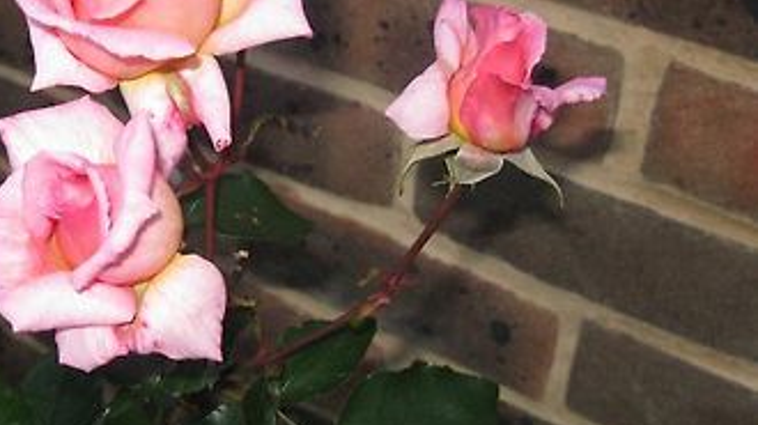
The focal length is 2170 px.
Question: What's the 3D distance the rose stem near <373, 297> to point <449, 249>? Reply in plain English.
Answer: The distance from the rose stem near <373, 297> to point <449, 249> is 21.8 cm.

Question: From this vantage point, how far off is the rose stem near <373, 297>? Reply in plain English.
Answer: The rose stem near <373, 297> appears at a camera distance of 87.1 cm.

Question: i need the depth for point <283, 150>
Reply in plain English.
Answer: From the lens, point <283, 150> is about 113.2 cm away.

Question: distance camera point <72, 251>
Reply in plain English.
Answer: From the lens, point <72, 251> is about 75.7 cm away.

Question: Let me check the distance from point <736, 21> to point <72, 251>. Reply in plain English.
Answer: The Euclidean distance from point <736, 21> to point <72, 251> measures 33.4 cm.

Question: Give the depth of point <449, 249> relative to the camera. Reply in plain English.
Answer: The scene depth at point <449, 249> is 108.2 cm.

